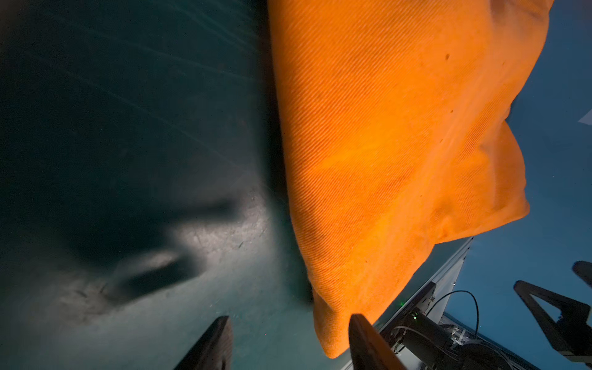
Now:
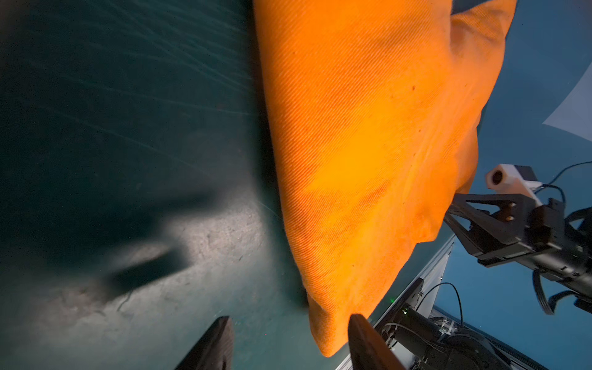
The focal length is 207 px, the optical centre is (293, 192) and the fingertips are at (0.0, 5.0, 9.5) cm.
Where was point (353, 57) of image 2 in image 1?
[378, 12]
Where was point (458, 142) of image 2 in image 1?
[484, 132]
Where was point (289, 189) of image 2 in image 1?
[297, 167]
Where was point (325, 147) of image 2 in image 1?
[340, 119]
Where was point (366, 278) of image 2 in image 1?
[377, 275]
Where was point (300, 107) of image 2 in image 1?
[312, 67]
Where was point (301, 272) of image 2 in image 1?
[306, 263]
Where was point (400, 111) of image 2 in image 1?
[430, 84]
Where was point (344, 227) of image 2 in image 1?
[358, 217]
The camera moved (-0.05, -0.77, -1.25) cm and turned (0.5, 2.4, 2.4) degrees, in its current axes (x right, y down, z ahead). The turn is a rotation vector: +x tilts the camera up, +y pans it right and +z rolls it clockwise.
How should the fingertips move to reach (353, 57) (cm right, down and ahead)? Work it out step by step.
Same point in image 1: (378, 12)
Lens distortion: small
Corrected for the turn = (378, 12) rotated by (-0.5, -2.4, -2.4) degrees = (360, 15)
Shift in y = 15 − 57 = -42 px
Pixels from centre = 15 − 192 = -177 px
Depth = (focal length × move down − pixels from centre × move ahead) ÷ shift = (207 × (-0.77) − (-177) × (-1.25)) ÷ (-42) = (-159.39 − 221.25) ÷ (-42) = -380.64 ÷ (-42) = 9.1 cm
Right of the camera ≈ 2.7 cm
Down from the camera ≈ -5.5 cm
Offset = (right, down, depth) − fingertips = (2.7, -5.5, 9.1) − (0.0, 5.0, 9.5) = (2.7, -10.5, -0.4) cm
Between the fingers? no
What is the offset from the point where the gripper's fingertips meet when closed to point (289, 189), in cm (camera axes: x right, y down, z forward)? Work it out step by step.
Same point in image 1: (297, 167)
Lens distortion: small
Corrected for the turn = (297, 167) rotated by (-0.5, -2.4, -2.4) degrees = (287, 169)
Shift in y = 169 − 189 = -20 px
Pixels from centre = 169 − 192 = -23 px
Depth = (focal length × move down − pixels from centre × move ahead) ÷ shift = (207 × (-0.77) − (-23) × (-1.25)) ÷ (-20) = (-159.39 − 28.75) ÷ (-20) = -188.14 ÷ (-20) = 9.4 cm
Right of the camera = (x − centre x) × depth ÷ focal length = (289 − 293) × 9.4 ÷ 207 = -0.2 cm
Down from the camera = (y − centre y) × depth ÷ focal length = (189 − 192) × 9.4 ÷ 207 = -0.1 cm
Offset = (right, down, depth) − fingertips = (-0.2, -0.1, 9.4) − (0.0, 5.0, 9.5) = (-0.2, -5.1, -0.1) cm
Between the fingers? no
